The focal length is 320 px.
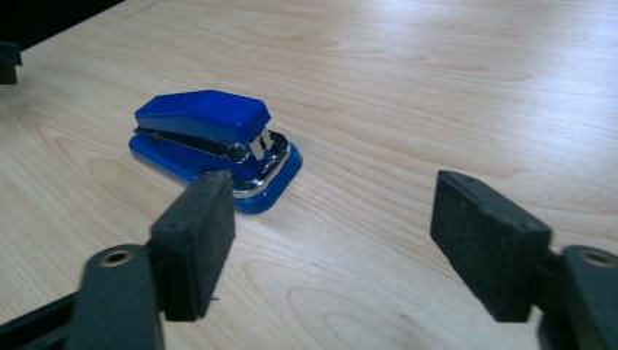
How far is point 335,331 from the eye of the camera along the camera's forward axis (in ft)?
0.463

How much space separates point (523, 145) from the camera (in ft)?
0.635

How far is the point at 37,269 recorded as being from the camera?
192 mm

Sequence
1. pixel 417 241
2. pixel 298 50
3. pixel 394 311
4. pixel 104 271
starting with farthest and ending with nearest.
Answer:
pixel 298 50 → pixel 417 241 → pixel 394 311 → pixel 104 271

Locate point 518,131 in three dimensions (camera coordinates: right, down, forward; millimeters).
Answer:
(134, -27, 201)

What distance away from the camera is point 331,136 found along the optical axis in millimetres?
226

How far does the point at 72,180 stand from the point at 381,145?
23.3 cm

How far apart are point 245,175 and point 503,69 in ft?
0.702

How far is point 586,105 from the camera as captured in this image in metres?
0.206

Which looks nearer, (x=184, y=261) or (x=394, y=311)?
(x=184, y=261)

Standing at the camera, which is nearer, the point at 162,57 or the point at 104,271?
the point at 104,271

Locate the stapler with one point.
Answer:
(212,142)

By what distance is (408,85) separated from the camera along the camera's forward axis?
0.251 meters

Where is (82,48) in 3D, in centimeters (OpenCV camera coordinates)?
(-29.6, -16.5, 41.2)

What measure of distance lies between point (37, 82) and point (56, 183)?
0.678 ft

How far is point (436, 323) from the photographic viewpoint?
0.137 m

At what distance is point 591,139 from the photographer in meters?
0.189

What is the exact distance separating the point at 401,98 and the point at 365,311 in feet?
0.529
